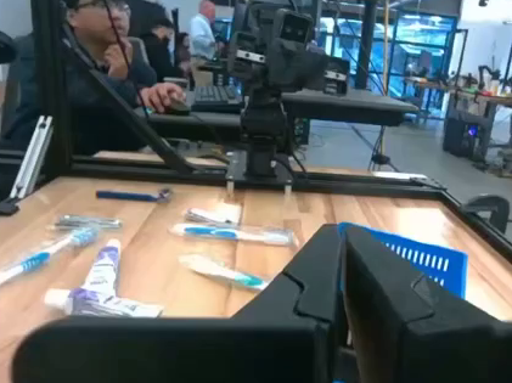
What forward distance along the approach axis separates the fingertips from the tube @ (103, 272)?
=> 9.9 inches
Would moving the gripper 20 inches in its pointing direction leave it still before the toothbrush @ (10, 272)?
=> no
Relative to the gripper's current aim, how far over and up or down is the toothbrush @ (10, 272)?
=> left by 12.7 inches, then down by 7.4 inches
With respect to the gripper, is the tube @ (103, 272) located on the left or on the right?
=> left
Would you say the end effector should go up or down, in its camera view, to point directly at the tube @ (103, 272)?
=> down
